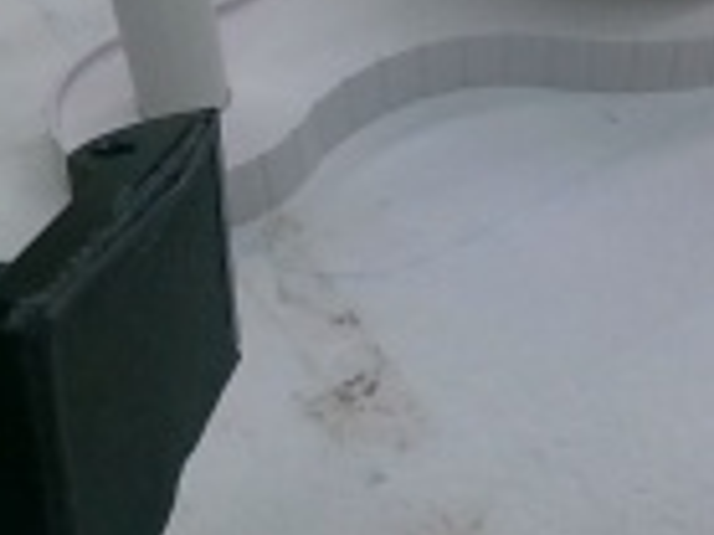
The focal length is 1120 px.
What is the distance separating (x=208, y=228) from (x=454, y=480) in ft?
0.361

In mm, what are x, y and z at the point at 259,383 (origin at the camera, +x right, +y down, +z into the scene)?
(-17, 21, 215)

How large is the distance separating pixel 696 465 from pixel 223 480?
8.3cm

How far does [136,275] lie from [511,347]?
138mm

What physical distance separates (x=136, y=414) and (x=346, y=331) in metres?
0.136

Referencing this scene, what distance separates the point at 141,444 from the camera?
87 mm

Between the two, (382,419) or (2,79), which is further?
(2,79)

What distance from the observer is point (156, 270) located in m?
0.090

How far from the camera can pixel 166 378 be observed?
92 mm

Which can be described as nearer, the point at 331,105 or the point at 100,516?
the point at 100,516

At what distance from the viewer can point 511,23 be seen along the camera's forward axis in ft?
0.867

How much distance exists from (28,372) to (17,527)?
1.1 cm

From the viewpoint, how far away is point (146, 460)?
0.088 meters

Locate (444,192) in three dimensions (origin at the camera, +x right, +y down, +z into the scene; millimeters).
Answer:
(20, -17, 246)

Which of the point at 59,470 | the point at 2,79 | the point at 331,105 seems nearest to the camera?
the point at 59,470

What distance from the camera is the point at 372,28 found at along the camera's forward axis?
10.49 inches

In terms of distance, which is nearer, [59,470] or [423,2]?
[59,470]

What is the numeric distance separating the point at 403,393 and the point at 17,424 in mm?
140

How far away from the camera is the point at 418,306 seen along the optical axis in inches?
8.85

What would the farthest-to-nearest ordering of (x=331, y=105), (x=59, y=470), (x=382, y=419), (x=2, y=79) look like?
(x=2, y=79) > (x=331, y=105) > (x=382, y=419) > (x=59, y=470)

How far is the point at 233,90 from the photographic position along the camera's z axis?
0.253 m

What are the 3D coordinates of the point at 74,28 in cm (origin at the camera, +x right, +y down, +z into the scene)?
(-7.1, -6.2, 29.4)

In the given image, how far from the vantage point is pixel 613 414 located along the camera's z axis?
8.03 inches
